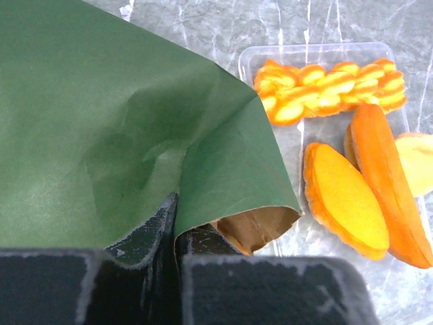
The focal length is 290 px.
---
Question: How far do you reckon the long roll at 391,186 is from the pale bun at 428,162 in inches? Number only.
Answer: 2.8

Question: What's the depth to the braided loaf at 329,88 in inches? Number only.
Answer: 14.0

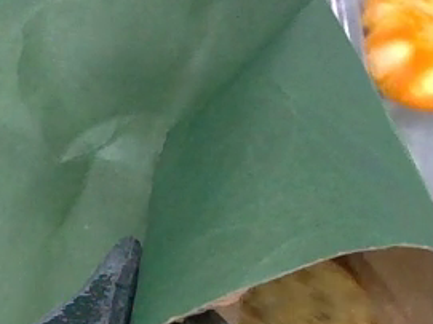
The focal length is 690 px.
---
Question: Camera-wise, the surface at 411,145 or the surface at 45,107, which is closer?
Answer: surface at 45,107

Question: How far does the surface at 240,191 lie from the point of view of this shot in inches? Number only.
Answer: 4.6

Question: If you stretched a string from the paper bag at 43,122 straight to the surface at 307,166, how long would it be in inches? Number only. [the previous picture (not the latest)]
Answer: 10.7

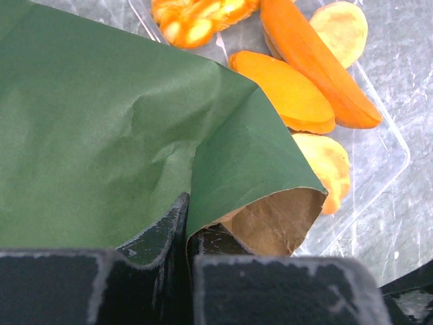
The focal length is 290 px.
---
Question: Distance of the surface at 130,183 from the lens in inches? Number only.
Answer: 8.2

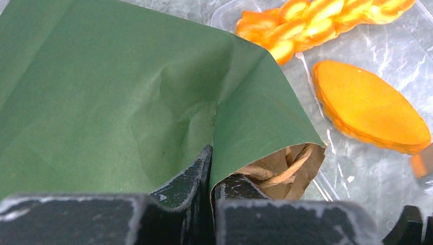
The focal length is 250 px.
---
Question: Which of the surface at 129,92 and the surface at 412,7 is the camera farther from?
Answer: surface at 412,7

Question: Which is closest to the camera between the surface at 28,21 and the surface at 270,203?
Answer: surface at 270,203

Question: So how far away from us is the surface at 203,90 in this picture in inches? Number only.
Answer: 10.0

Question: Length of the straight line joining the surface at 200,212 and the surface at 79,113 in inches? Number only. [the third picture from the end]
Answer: 5.0

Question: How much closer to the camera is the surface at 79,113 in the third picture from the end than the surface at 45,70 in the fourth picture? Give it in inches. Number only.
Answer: 1.8

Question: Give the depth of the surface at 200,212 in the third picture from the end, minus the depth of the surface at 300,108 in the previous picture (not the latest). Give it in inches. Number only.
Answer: -7.9

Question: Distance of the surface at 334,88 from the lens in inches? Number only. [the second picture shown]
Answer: 5.4

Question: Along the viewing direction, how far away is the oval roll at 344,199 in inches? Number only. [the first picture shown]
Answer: 12.7

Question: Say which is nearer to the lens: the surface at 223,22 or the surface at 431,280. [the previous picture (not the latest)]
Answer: surface at 431,280

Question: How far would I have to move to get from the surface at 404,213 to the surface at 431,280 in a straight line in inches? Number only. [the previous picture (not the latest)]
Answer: 10.9

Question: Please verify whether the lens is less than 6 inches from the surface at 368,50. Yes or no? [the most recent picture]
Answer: no

